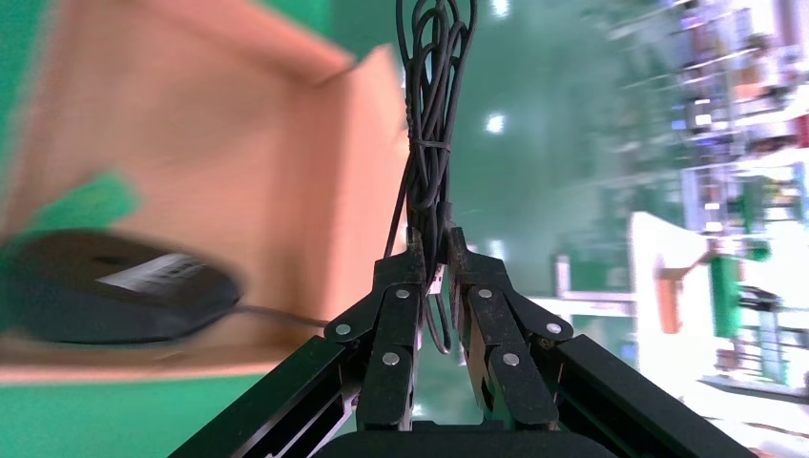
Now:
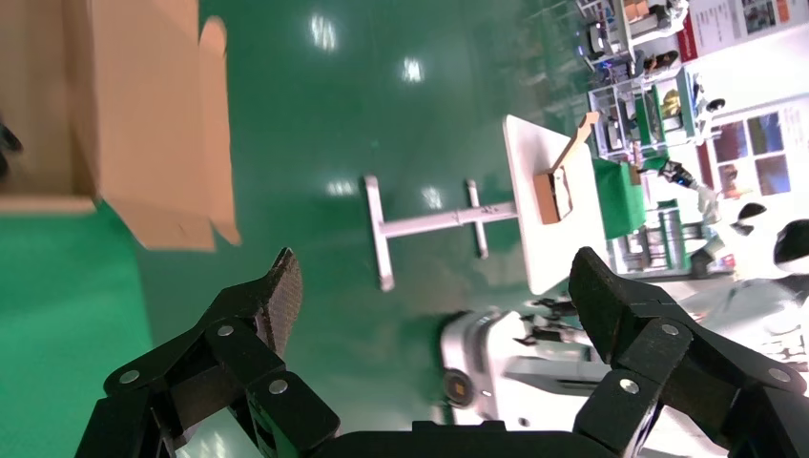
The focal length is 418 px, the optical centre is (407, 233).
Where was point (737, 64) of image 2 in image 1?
out of view
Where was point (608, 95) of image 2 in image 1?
[705, 175]
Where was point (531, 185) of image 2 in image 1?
[654, 290]
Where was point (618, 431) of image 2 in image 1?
on the gripper
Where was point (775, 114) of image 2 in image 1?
out of view
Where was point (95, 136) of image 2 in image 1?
[305, 260]
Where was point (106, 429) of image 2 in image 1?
on the gripper
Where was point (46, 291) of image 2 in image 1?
hidden
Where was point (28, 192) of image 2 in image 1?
[231, 314]
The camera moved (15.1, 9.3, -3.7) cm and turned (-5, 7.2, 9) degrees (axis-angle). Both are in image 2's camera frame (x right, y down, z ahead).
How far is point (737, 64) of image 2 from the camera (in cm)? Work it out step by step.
Match in image 1: out of view, so can't triangulate
Depth ≈ 415.0 cm
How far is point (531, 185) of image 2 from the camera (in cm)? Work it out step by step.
Match in image 1: (654, 290)
Lens distortion: small
Without the rotation = (654, 290) rotated by (5, -7.2, -9) degrees = (590, 218)
Disparity in x = 590 - 531 = 59 px
Pixels from centre = 590 - 407 = 183 px
Depth = (focal length * move right - pixels from centre * move ahead) / disparity = (418 * 15.1 - 183 * (-3.7)) / 59 = (6311.8 - (-677.1)) / 59 = 6988.9 / 59 = 118.5 cm
